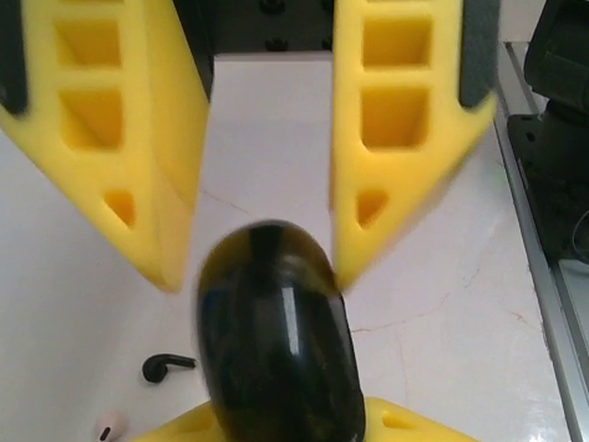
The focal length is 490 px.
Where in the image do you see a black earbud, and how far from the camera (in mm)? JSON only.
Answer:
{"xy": [164, 365], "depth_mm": 302}

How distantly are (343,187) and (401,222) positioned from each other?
0.038ft

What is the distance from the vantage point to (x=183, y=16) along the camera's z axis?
0.362 ft

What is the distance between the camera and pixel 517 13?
2.101 ft

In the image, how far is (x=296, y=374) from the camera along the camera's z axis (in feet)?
0.21

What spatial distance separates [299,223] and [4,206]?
27.9 centimetres

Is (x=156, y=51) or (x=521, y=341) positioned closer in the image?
(x=156, y=51)

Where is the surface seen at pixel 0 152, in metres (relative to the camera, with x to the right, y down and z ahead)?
(-0.317, -0.074, 0.529)

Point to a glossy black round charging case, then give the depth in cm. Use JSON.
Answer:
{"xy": [282, 397], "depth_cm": 6.5}

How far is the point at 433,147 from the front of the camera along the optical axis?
0.08m

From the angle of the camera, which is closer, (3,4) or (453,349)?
(3,4)

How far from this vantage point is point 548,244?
0.36 meters

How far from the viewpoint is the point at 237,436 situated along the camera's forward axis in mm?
68

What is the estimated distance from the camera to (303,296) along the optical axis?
0.07 m

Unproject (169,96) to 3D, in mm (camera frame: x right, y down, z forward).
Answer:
(-24, -24, 94)

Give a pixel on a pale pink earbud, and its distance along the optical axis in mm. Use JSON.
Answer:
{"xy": [110, 425], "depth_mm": 268}

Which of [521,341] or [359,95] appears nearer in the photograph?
[359,95]

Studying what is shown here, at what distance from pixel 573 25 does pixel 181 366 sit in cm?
34.3

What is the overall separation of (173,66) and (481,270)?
0.31m

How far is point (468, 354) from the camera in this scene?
0.991 feet
